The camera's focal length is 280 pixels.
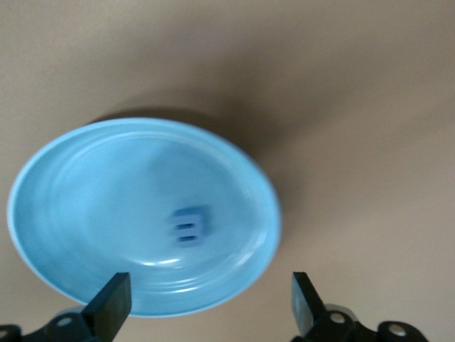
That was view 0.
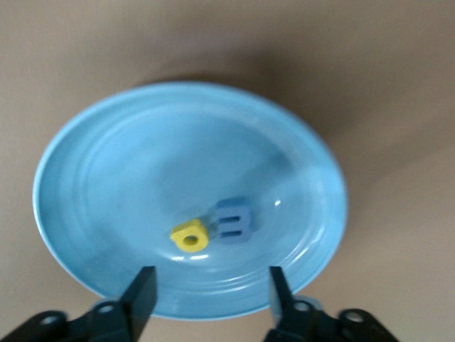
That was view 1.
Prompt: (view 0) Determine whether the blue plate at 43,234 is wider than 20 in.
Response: nope

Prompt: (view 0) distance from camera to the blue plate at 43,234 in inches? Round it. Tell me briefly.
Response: Measured from the camera, the blue plate at 43,234 is 8 in away.

